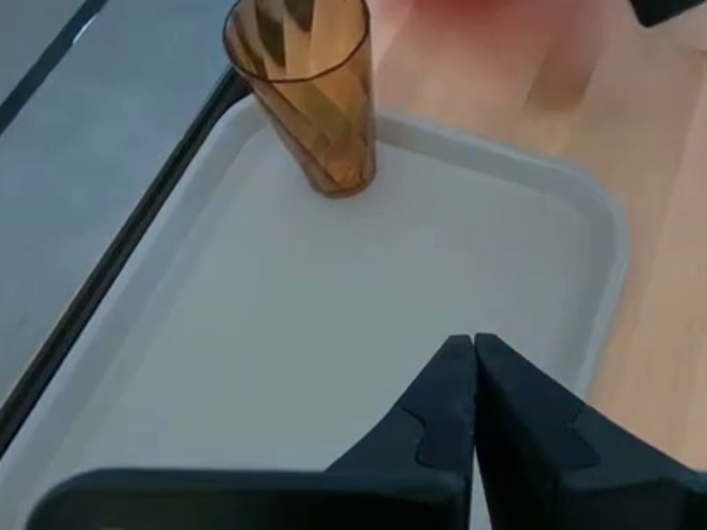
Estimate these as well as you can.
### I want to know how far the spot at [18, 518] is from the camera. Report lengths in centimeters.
I'd estimate 40.7 centimeters.

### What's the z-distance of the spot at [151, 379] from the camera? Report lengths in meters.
Somewhere near 0.438 meters.

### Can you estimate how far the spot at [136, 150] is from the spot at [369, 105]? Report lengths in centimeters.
About 134.0 centimeters apart.

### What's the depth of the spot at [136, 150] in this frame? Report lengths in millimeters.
Depth: 1590 millimeters.

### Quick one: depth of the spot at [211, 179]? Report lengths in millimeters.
Maybe 494 millimeters.

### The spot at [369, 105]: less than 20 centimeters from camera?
No

